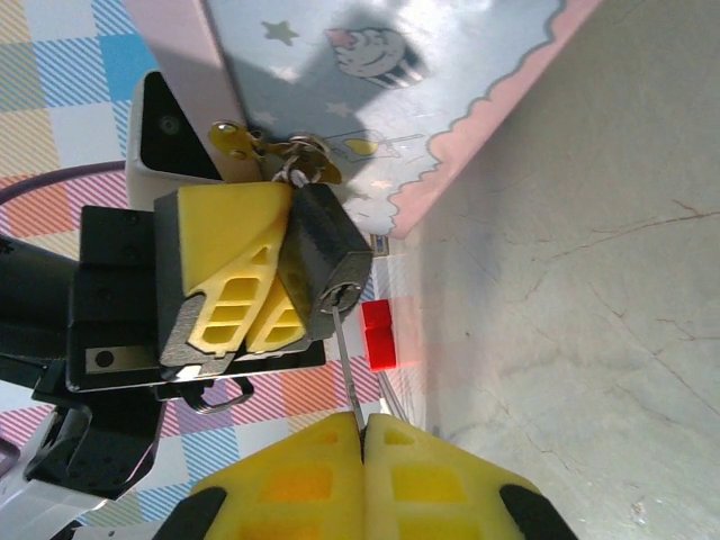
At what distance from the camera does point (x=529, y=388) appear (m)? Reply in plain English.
Estimated at 0.193 meters.
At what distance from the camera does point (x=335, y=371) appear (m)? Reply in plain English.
Estimated at 0.740 meters.
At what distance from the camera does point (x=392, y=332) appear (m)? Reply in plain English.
Estimated at 0.534 meters.
